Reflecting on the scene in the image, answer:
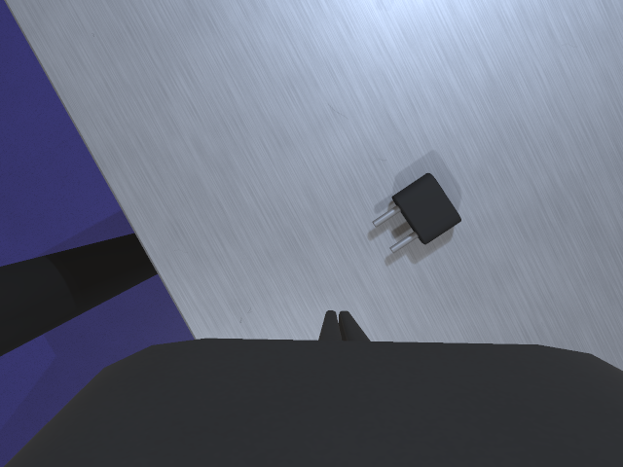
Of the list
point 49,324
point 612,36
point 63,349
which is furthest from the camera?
point 63,349

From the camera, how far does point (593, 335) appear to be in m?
0.281

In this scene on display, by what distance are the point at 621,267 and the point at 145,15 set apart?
1.075 feet

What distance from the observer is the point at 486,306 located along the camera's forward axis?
0.282m

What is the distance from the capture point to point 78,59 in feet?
0.902

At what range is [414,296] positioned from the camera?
283 millimetres

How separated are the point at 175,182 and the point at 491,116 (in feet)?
0.645

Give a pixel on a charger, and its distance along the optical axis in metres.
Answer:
[422,211], 0.261 metres

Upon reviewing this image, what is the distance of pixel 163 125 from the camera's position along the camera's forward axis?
27.7cm

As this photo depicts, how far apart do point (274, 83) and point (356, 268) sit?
0.407 feet

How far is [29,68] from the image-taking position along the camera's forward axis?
3.120 ft

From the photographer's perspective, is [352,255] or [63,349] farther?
[63,349]

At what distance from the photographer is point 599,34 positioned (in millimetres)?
262

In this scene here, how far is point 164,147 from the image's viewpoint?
0.279 metres

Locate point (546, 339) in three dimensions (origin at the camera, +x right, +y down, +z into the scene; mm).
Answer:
(148, 66, 283)

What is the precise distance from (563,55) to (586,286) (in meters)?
0.140

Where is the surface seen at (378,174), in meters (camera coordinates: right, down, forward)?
(0.041, -0.036, 0.276)

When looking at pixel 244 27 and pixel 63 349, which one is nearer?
pixel 244 27
